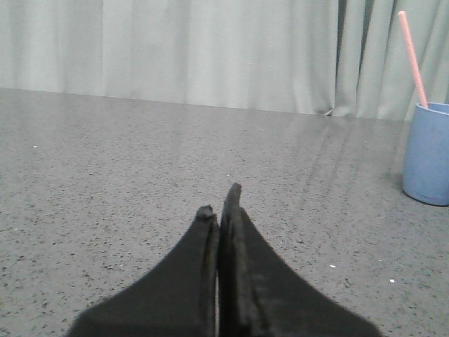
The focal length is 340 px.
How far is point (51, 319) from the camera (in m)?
0.199
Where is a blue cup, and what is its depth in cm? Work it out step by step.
Position in the image: (426, 163)
Edges: (425, 108), (425, 202)
Apparent size = 202 − 108 = 94 px
Physical size ≈ 10.6 cm
Distance from the camera = focal length × physical size / apparent size = 340 × 10.6 / 94 = 38.3 cm
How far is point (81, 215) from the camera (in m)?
0.306
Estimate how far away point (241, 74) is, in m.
0.766
